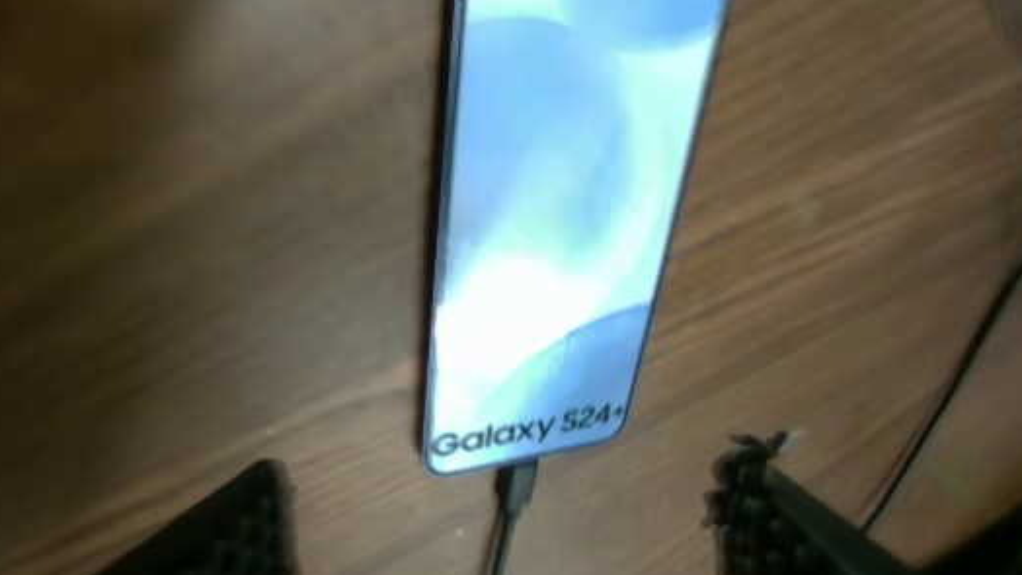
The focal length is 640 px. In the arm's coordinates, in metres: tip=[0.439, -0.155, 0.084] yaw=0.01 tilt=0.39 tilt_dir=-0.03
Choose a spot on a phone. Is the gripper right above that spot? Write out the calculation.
Phone: at (591, 10)
Where the gripper would land: (357, 250)
Error right in the image ≈ 0.061 m
Error up in the image ≈ 0.059 m
Image right, in the arm's axes = (cos(yaw), sin(yaw)) = (cos(0.01), sin(0.01)) = (1.000, 0.010)
Image up, in the arm's axes = (-sin(yaw), cos(yaw)) = (-0.010, 1.000)
Move = error right × image right + error up × image up = 0.061 × (1.000, 0.010) + 0.059 × (-0.010, 1.000) = (0.060, 0.060) m
Goal = tip + move = (0.439, -0.155) + (0.060, 0.060) = (0.499, -0.095) m
Length of the move = √(0.060² + 0.060²) = 0.085 m
Lined up (within 0.02 m)? 0.085 ≥ 0.02, so no
